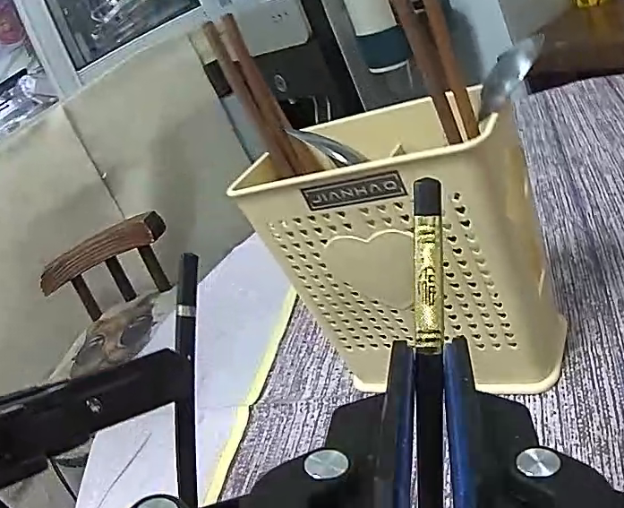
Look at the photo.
**Question:** Which is further off, the spot at column 395, row 210 or the spot at column 518, row 479? Answer in JSON.
**Answer:** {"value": "spot at column 395, row 210"}

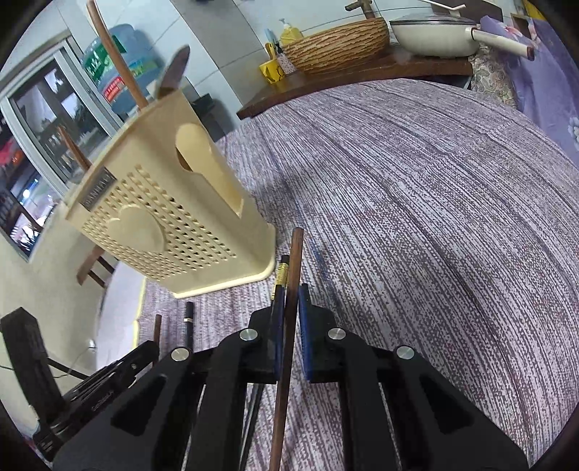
**Question:** Which is further off, the spot at column 267, row 259 or the spot at column 325, row 184? Answer in JSON.
**Answer:** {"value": "spot at column 325, row 184"}

